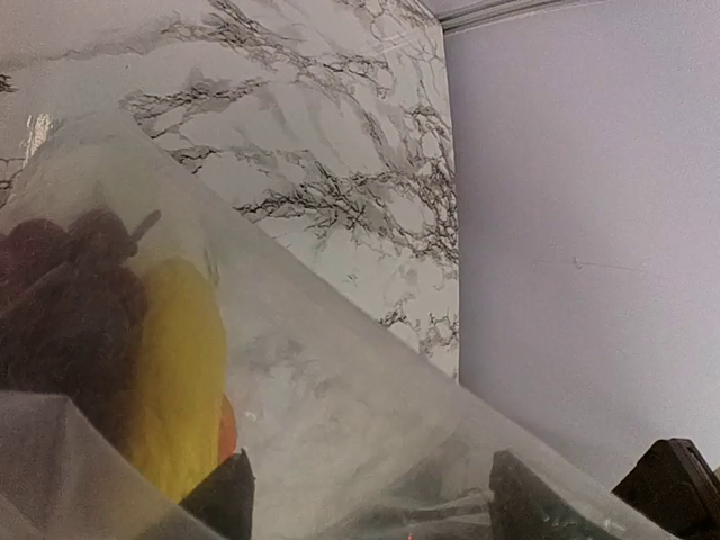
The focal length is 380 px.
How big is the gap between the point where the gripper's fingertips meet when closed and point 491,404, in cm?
55.2

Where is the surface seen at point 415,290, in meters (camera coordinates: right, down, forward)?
(0.061, 0.017, 0.472)

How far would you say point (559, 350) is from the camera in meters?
0.52

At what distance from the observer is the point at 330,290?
35.3 cm

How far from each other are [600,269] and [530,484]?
509 mm

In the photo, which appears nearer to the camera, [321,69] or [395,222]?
[321,69]

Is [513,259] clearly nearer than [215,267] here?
No

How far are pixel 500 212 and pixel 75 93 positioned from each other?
0.56 metres

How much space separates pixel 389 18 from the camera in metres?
0.43

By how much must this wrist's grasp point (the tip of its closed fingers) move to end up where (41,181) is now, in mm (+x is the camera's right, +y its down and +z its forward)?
(-193, -110, 69)

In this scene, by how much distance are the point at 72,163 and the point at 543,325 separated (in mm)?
589

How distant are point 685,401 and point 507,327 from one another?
31.0 cm

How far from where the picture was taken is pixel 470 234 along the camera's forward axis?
59.7cm

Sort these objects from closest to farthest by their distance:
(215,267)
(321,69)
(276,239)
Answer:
(215,267) → (276,239) → (321,69)

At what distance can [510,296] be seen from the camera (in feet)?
1.84

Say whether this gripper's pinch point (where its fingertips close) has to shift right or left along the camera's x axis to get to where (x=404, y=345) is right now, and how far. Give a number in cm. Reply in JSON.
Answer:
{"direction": "right", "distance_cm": 4.3}

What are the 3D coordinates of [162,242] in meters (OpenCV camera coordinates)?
(-0.137, -0.023, 0.228)

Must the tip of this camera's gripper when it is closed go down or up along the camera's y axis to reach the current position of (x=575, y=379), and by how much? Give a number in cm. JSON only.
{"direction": "down", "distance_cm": 10.1}

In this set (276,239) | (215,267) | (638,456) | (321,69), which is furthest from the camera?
(638,456)

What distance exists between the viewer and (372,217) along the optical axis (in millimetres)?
401

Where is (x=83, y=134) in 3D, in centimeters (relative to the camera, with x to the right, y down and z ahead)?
(-17.4, -8.8, 17.7)

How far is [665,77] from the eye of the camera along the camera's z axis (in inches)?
15.25

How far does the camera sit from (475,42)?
567 mm

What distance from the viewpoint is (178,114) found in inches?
8.92

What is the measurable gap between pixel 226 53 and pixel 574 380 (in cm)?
59.6

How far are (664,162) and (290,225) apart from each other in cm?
50.9

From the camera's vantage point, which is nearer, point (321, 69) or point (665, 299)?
point (321, 69)
